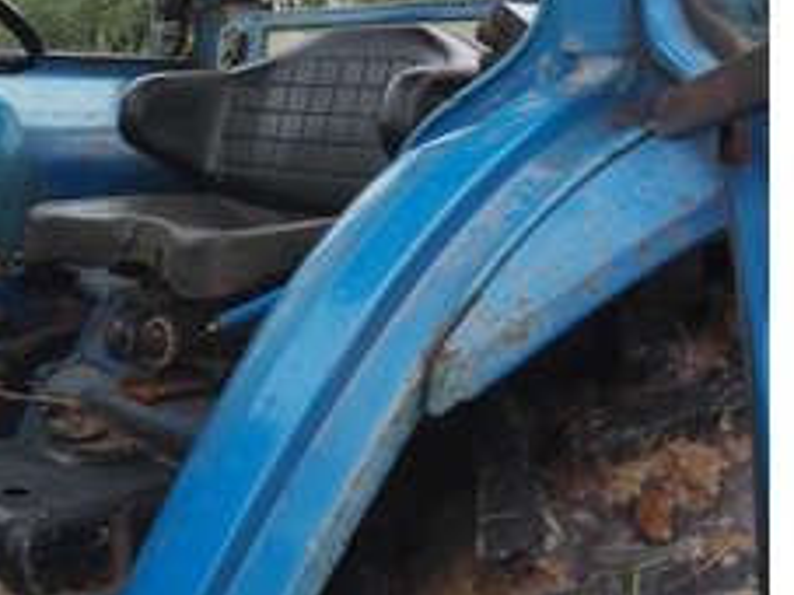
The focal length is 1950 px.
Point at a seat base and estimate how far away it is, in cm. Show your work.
Position in the image: (173, 239)
Opposite edges: (26, 229), (309, 250)
Size in the image = √((309 − 26)² + (250 − 229)²) = 284 px
Physical size ≈ 37.5 cm
Distance from the camera = focal length × physical size / size in the image = 1950 × 37.5 / 284 = 257.5 cm
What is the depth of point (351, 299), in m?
1.707
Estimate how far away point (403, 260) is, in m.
1.699
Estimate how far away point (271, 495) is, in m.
1.669
